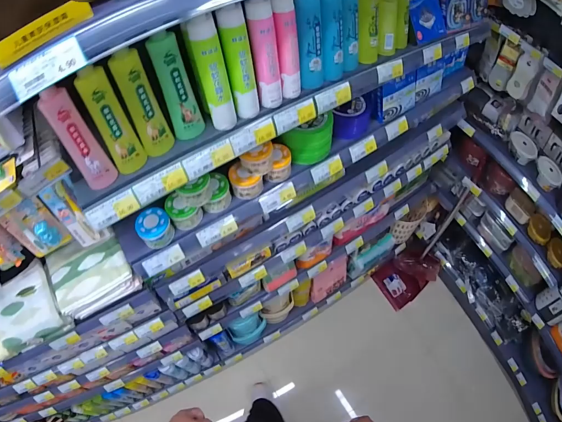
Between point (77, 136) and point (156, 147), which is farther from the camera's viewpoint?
point (156, 147)

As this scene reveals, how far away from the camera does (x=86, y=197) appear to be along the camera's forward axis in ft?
1.529

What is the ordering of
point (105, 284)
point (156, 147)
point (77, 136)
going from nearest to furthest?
point (77, 136), point (156, 147), point (105, 284)

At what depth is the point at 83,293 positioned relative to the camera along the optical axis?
24.27 inches

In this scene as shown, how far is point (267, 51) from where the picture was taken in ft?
1.508

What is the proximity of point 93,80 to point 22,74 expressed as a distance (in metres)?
0.109

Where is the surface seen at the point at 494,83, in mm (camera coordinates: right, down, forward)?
(924, -502, 1135)

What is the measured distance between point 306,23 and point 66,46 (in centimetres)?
35.0

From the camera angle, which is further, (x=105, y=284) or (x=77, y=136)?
(x=105, y=284)

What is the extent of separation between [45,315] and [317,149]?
0.711 m

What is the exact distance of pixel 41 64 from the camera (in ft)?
0.847

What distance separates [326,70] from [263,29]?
0.559 feet

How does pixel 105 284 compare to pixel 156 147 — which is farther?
pixel 105 284

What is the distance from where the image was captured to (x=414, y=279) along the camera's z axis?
5.753 ft

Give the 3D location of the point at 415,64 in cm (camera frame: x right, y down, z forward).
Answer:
(34.1, -34.1, 71.9)

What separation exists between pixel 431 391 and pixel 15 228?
219.0 cm

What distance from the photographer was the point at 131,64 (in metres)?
0.373

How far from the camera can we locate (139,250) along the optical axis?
0.626 m

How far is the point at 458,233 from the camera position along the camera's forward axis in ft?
5.610

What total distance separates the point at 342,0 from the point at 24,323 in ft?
3.013

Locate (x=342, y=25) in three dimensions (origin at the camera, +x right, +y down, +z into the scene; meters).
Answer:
(0.121, -0.309, 0.512)

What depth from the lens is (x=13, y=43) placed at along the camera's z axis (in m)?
0.232

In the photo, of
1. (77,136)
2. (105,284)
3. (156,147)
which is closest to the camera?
(77,136)
